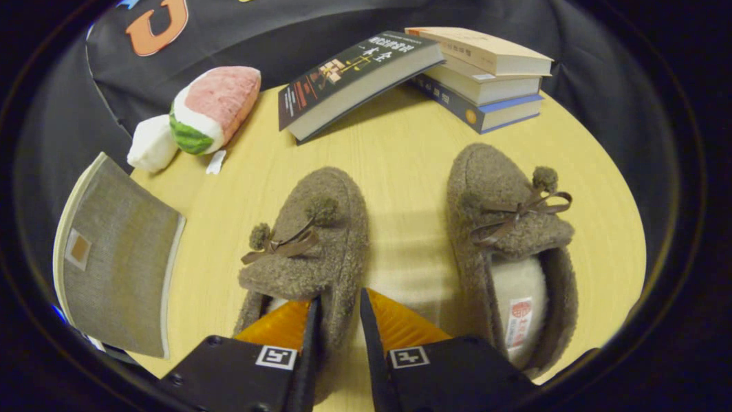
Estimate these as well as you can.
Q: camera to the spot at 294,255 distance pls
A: That's 141 mm.
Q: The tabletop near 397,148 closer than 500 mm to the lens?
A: yes
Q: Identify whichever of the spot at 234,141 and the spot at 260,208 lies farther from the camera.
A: My answer is the spot at 234,141.
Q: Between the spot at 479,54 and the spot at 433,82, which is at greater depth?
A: The spot at 433,82, it's more distant.
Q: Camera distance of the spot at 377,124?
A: The spot at 377,124 sits about 299 mm away.
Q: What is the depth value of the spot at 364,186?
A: 230 mm from the camera.
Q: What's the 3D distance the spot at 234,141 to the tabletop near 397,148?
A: approx 314 mm
